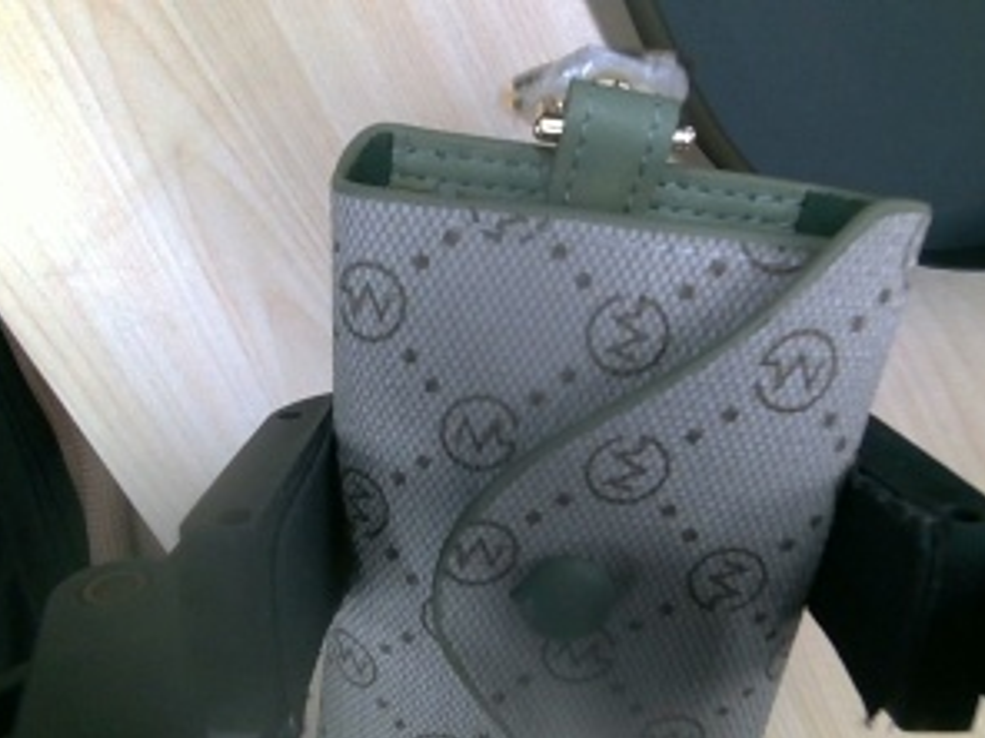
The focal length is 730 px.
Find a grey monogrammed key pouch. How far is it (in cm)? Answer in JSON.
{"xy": [617, 310], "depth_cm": 6.5}
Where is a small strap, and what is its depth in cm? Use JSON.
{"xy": [620, 124], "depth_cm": 6.6}
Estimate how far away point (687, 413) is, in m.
0.066
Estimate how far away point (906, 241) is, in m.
0.063
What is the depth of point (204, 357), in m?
0.199
